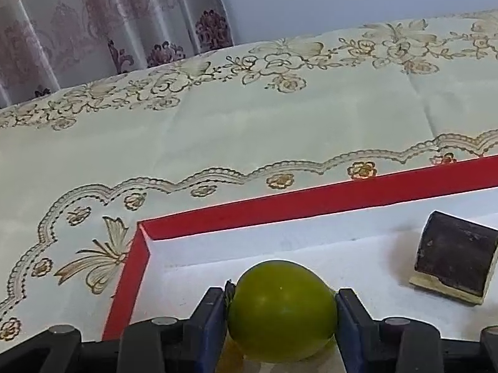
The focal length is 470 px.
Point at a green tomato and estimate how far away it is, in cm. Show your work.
Position in the image: (282, 311)
Opposite edges: (282, 260), (282, 362)
Size in the image = 362 - 260 = 102 px
Real size ≈ 3.1 cm
Depth = focal length × real size / size in the image = 470 × 3.1 / 102 = 14.3 cm
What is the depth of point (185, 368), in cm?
9.5
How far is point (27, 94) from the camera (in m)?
0.852
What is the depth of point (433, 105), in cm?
34.1
